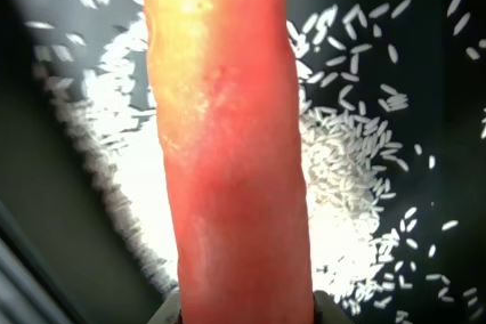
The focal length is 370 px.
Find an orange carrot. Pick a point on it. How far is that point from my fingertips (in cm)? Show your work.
Where the fingertips would meet: at (249, 311), depth ≈ 9.5 cm
Orange carrot: at (220, 55), depth ≈ 6.6 cm
Forward = object depth - fingertip depth = 6.6 - 9.5 = -2.9 cm
Right of the fingertips ≈ -0.5 cm
Down from the fingertips ≈ -5.6 cm
Total distance = √(forward² + right² + down²) = √((-2.9)² + (-0.5)² + (-5.6)²) = 6.3 cm
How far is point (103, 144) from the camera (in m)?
0.15
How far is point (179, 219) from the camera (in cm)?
7.6
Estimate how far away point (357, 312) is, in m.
0.20
